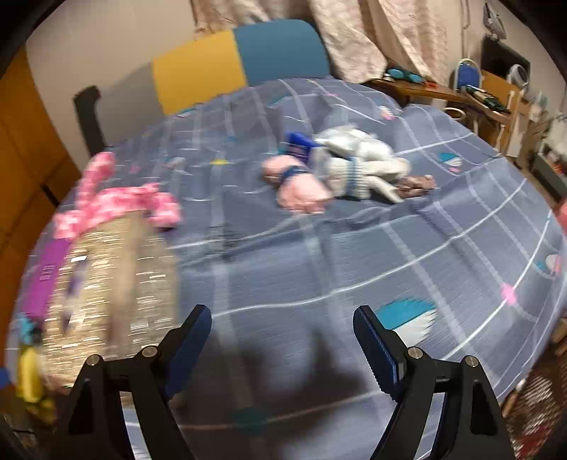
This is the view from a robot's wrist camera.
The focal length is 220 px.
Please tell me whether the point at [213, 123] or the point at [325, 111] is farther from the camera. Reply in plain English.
Between the point at [213, 123] and the point at [325, 111], the greater distance from the camera belongs to the point at [213, 123].
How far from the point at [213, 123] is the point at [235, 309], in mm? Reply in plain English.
The segment joining the point at [235, 309] and the point at [213, 123] has a length of 606 millimeters.
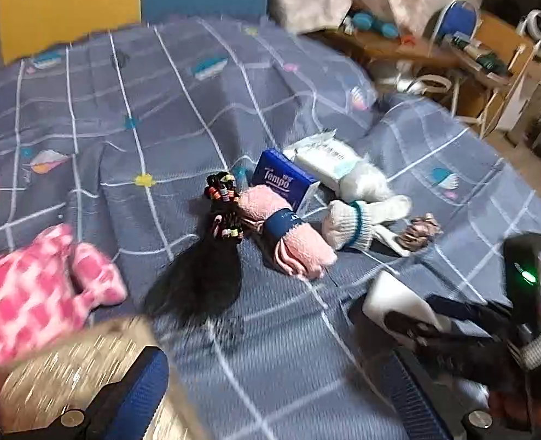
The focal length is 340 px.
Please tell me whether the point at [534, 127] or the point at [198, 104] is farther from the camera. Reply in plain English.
Between the point at [534, 127] and the point at [198, 104], the greater distance from the camera belongs to the point at [534, 127].
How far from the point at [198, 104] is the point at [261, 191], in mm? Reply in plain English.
The segment joining the point at [261, 191] and the point at [198, 104] has a length of 235 millimeters.
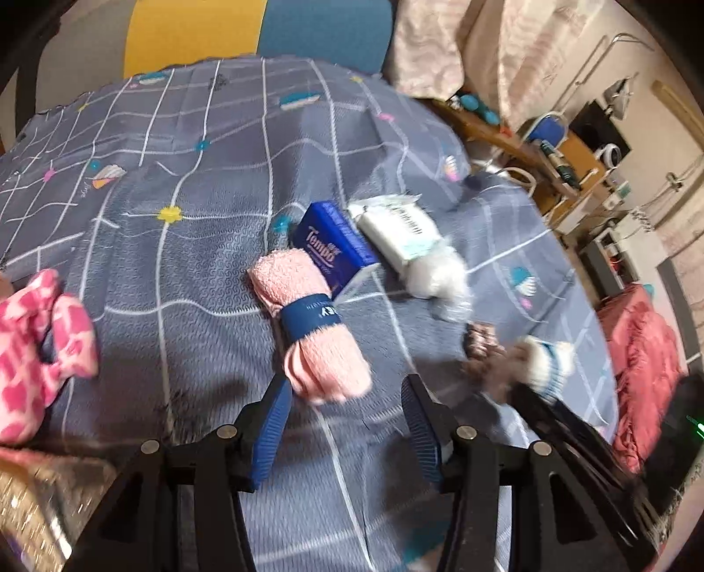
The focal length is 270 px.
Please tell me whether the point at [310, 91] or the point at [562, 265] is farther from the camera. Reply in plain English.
Between the point at [310, 91] and the point at [562, 265], the greater distance from the camera belongs to the point at [562, 265].
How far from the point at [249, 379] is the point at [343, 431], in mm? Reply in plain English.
The segment joining the point at [343, 431] and the point at [249, 379] has a length of 77 millimeters.
